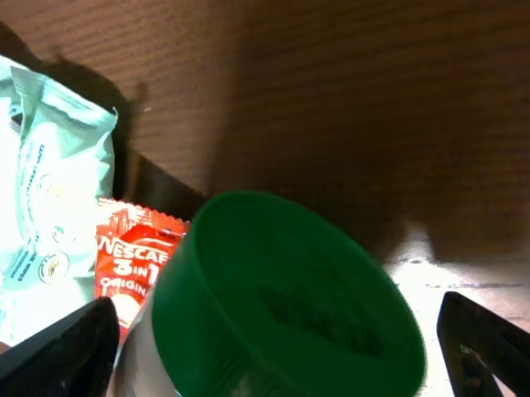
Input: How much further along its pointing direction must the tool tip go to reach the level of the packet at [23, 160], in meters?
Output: 0.049 meters
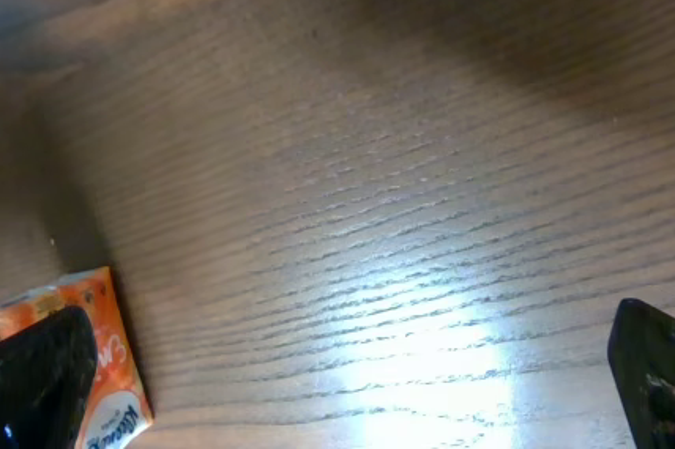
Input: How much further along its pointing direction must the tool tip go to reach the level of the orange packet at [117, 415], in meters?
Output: 0.074 meters
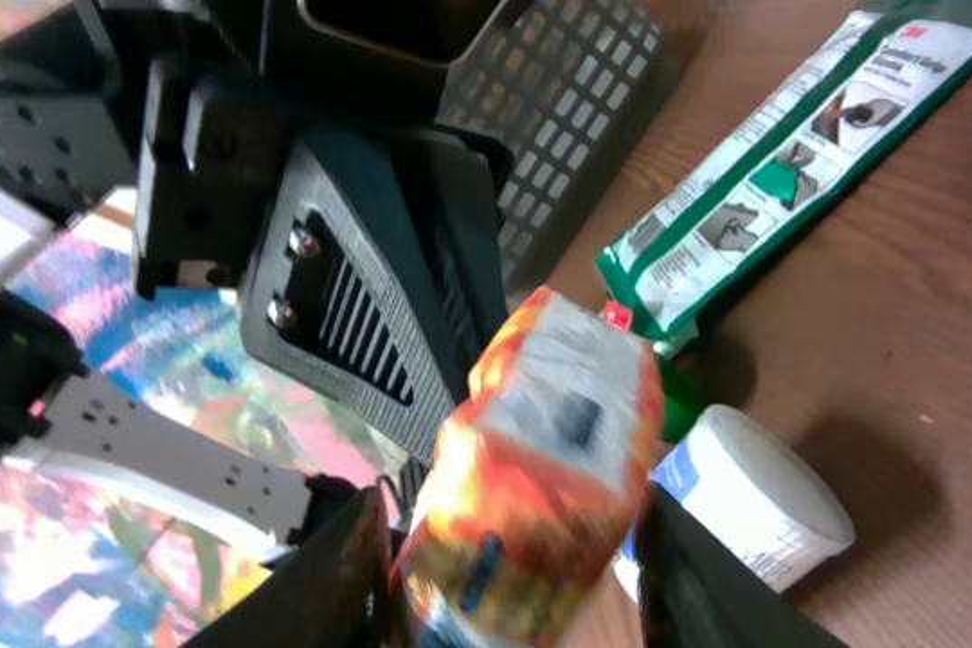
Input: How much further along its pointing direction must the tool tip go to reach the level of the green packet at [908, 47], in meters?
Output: 0.315 meters
